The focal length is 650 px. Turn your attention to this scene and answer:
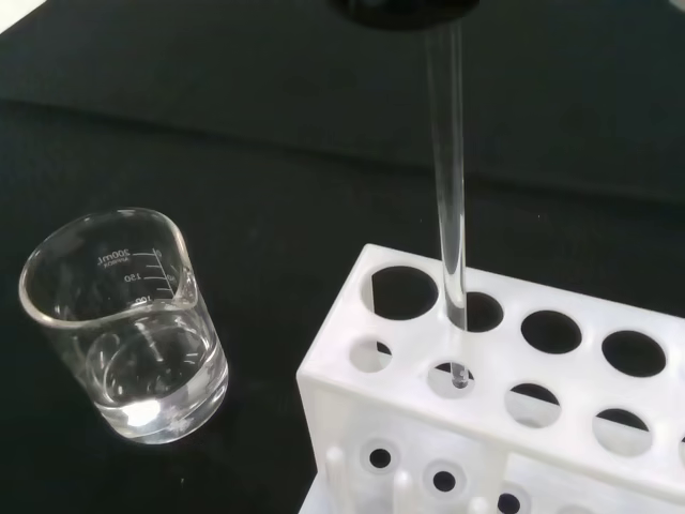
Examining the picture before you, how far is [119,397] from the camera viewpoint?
30.0 cm

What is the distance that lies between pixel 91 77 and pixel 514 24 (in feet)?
1.20

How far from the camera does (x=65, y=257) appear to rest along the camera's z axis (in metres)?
0.29

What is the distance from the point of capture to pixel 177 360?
310mm

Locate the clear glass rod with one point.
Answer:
[450,181]

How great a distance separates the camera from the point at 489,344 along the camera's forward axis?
0.24m

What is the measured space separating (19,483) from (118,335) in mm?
103

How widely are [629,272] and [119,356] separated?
0.900ft

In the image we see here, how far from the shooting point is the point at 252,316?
1.217ft

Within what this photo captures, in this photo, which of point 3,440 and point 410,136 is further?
point 410,136

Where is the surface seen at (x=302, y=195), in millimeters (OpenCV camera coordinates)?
(-29, -42, 438)

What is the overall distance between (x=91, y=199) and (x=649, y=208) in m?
0.36

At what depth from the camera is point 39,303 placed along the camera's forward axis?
0.885 feet

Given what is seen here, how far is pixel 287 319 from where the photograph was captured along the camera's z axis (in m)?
0.37

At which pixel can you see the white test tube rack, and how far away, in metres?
(503,418), 0.221 metres

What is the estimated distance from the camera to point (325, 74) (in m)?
0.54

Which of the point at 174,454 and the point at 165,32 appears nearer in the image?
the point at 174,454

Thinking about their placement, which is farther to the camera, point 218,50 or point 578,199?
point 218,50

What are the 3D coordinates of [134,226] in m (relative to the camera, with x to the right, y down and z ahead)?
(-0.096, -0.015, 0.299)
